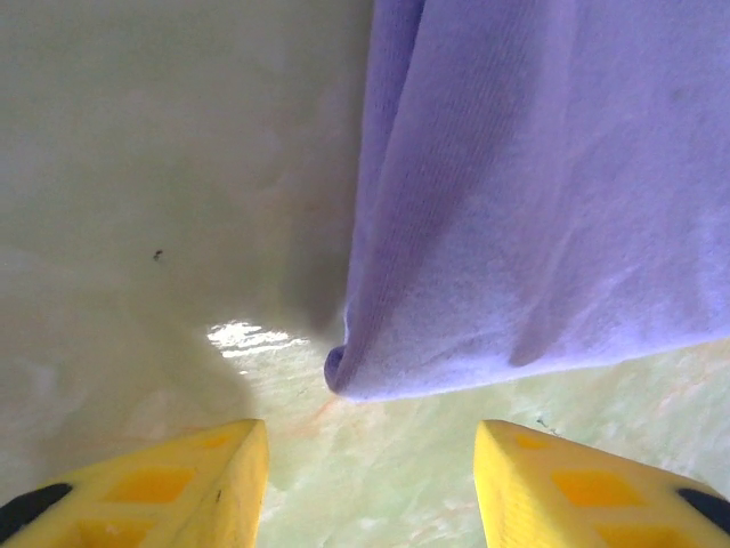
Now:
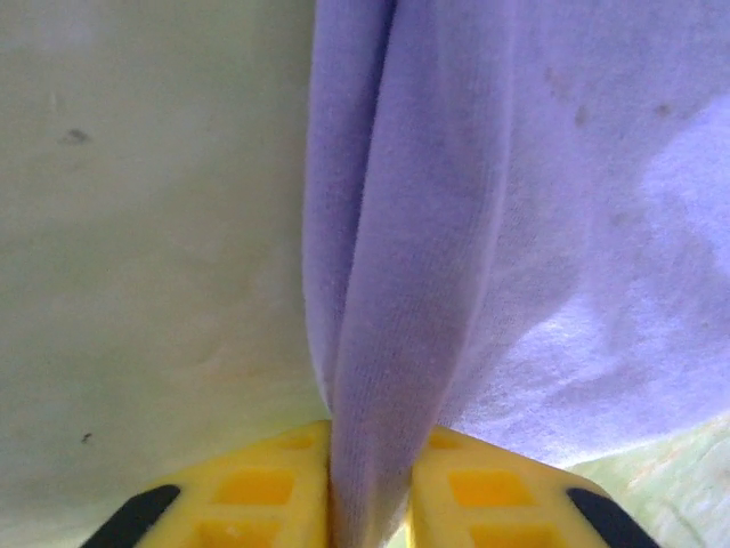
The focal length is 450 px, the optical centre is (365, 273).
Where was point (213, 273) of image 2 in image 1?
[282, 88]
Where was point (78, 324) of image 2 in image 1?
[155, 125]
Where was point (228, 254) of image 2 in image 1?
[296, 69]
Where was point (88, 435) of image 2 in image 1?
[159, 252]
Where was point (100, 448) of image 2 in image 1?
[170, 269]
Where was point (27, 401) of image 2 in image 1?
[107, 204]
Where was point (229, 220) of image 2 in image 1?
[299, 31]
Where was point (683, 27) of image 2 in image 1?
out of view
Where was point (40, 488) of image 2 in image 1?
[115, 303]
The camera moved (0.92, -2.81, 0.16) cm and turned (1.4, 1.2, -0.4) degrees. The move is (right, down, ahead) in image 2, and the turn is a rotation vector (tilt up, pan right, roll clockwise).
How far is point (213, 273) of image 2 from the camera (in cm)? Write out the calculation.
Same point in image 1: (282, 88)
Lens distortion: small
Without the rotation = (282, 88) rotated by (-1.4, -1.2, 0.4) degrees = (274, 99)
Disparity in y = 99 - 273 = -174 px
Pixels from centre = 99 - 273 = -174 px
Depth = (focal length * move down - pixels from centre * move ahead) / disparity = (450 * (-2.81) - (-174) * 0.16) / (-174) = (-1264.5 - (-27.84)) / (-174) = -1236.66 / (-174) = 7.1 cm
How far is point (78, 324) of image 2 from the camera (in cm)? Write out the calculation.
Same point in image 1: (155, 125)
Lens distortion: small
Without the rotation = (155, 125) rotated by (-1.4, -1.2, 0.4) degrees = (146, 134)
Disparity in y = 134 - 324 = -190 px
Pixels from centre = 134 - 273 = -139 px
Depth = (focal length * move down - pixels from centre * move ahead) / disparity = (450 * (-2.81) - (-139) * 0.16) / (-190) = (-1264.5 - (-22.24)) / (-190) = -1242.26 / (-190) = 6.5 cm
